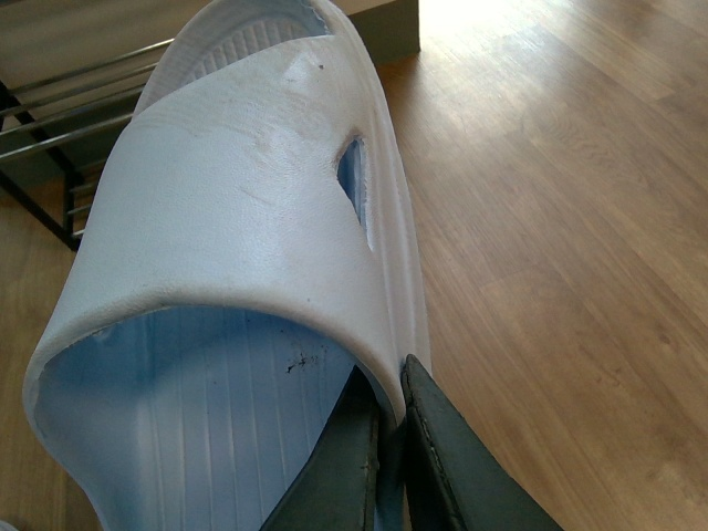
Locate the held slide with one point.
[243, 210]
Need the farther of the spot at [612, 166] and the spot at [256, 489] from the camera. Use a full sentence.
Comparing how far the spot at [612, 166] and the spot at [256, 489] are from the camera, the farther is the spot at [612, 166].
